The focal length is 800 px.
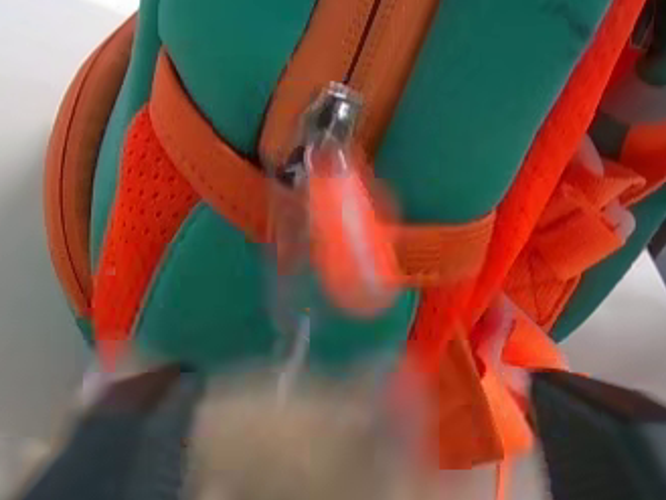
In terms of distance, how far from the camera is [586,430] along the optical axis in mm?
85

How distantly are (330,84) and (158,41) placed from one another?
0.141 feet

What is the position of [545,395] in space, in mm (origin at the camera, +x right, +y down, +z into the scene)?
(27, 18, 100)

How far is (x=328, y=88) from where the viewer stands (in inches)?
5.15

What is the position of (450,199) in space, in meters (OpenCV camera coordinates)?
(0.020, -0.008, 0.140)

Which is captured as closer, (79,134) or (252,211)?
(252,211)

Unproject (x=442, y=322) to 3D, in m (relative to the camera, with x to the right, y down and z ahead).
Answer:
(0.021, 0.014, 0.155)

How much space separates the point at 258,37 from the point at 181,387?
6.3 centimetres

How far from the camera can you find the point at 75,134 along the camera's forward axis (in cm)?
20.7

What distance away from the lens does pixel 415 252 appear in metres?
0.14

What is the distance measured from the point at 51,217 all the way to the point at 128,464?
0.501 ft

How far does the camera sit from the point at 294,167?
0.13m

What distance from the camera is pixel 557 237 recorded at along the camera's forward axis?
0.22 meters

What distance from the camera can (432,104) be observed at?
0.13 meters

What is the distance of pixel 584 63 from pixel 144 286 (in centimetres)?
9.2

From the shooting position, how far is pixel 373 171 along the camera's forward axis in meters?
0.14

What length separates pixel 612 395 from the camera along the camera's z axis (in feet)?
0.29

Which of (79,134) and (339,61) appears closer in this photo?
(339,61)

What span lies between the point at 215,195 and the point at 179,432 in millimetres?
65

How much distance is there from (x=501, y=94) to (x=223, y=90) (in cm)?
4.6
